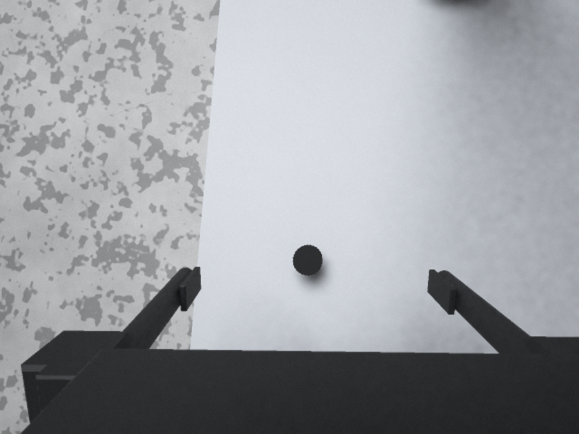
Q1. What's the straight distance from the spot at (528,13) over to the cap near (308,259)?
A1. 22.4 centimeters.

Q2. the depth at the spot at (164,132)?
A2. 25.6 centimeters.

Q3. How much distance separates the camera from the cap near (308,259)?
A3. 22.4 centimeters.

Q4. What depth does the camera see the spot at (367,153) at?
A4. 24.2 centimeters.

Q5. The spot at (367,153) and the spot at (305,113): distance?
A5. 5.2 centimeters.

